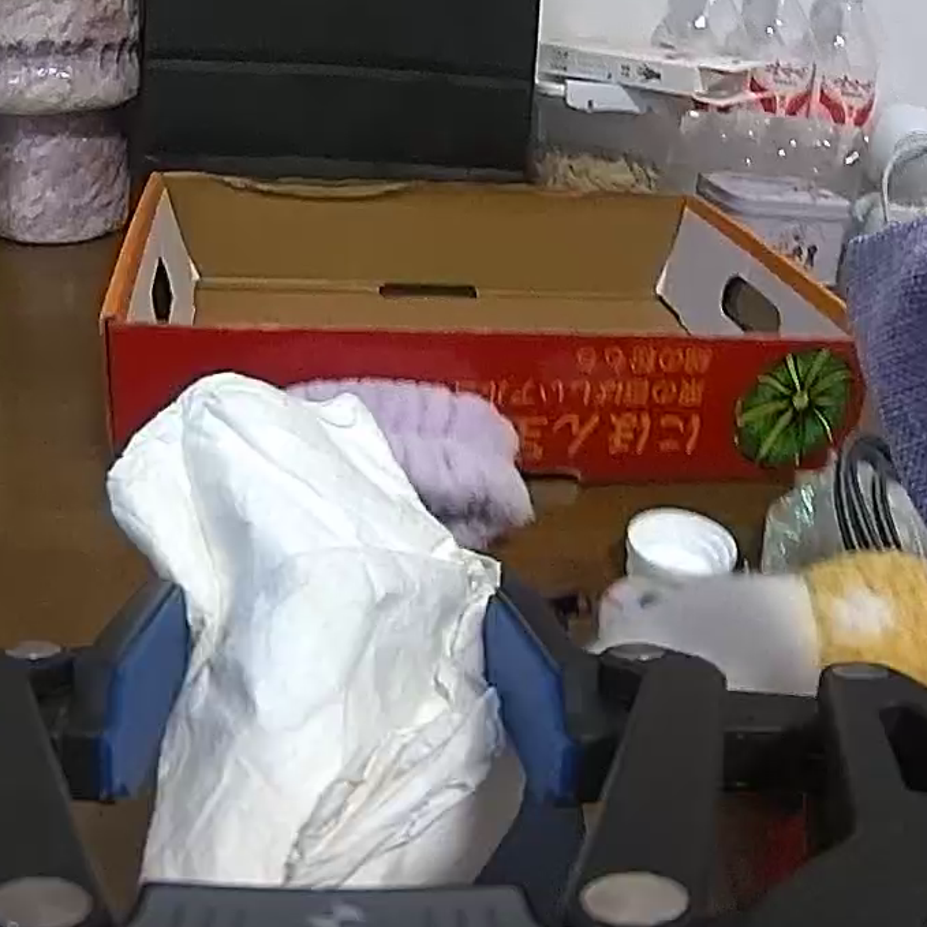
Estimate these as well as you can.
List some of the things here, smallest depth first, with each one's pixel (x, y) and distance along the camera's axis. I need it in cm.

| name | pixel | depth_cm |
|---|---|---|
| purple plush toy | [456, 449] | 35.9 |
| red cardboard box | [646, 339] | 38.7 |

